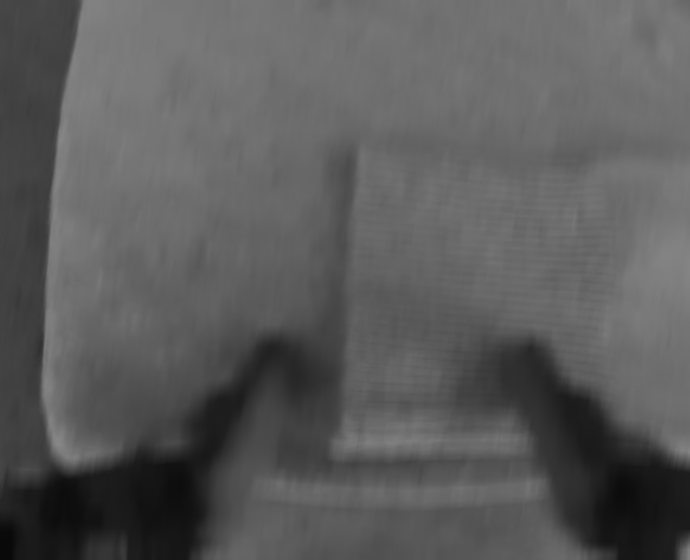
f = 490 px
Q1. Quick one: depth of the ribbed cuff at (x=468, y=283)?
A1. 0.129 m.

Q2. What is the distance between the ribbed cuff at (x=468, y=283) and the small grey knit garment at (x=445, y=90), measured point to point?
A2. 0.060 m.

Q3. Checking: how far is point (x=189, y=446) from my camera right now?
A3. 0.084 m.

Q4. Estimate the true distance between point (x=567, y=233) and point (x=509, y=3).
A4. 0.085 m.

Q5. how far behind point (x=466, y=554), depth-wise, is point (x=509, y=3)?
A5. 0.021 m.

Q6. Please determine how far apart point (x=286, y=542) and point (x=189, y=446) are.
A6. 0.056 m.

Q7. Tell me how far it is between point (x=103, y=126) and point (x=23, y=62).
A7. 0.057 m.

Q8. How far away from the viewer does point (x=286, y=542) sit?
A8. 0.121 m.

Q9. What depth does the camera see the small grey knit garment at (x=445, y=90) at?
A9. 0.141 m.

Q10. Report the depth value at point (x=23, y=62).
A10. 0.141 m.

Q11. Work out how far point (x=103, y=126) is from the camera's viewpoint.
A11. 0.132 m.

